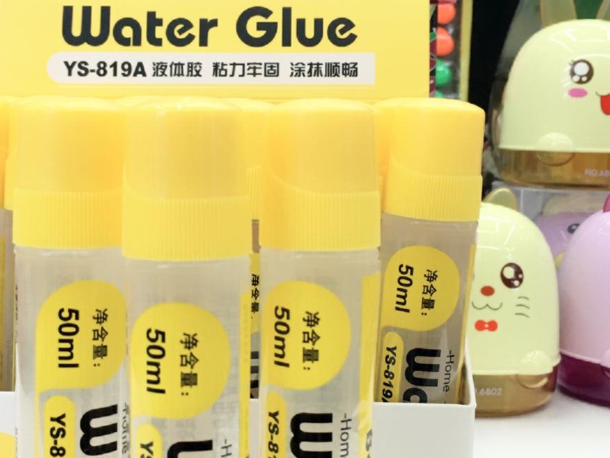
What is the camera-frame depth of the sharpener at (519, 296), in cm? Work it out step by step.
Opposite edges: (514, 207), (513, 415)
Real size parallel to the image plane ~ 11.3 cm
Apparent size = sqrt((514 - 513)**2 + (415 - 207)**2) = 208 px
Focal length ~ 960 px
Depth = focal length * real size / apparent size = 960 * 11.3 / 208 = 52.2 cm
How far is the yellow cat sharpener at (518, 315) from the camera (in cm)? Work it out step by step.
Opposite edges: (504, 188), (510, 416)
Real size parallel to the image plane ~ 12.4 cm
Apparent size = sqrt((510 - 504)**2 + (416 - 188)**2) = 228 px
Depth = focal length * real size / apparent size = 960 * 12.4 / 228 = 52.2 cm
